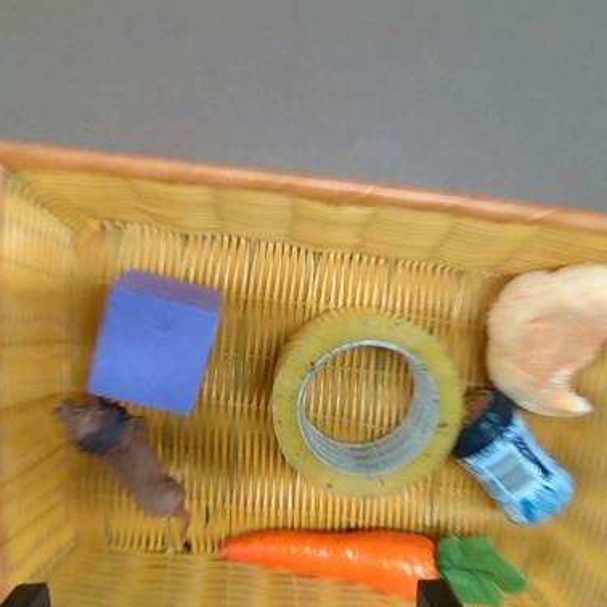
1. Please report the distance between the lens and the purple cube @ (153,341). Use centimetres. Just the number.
33.6
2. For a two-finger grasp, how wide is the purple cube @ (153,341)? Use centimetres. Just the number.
6.0
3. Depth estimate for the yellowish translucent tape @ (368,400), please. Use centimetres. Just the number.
41.1
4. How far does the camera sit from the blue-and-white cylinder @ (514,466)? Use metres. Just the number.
0.376
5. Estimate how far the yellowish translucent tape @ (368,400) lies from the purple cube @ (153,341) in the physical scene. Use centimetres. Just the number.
15.2
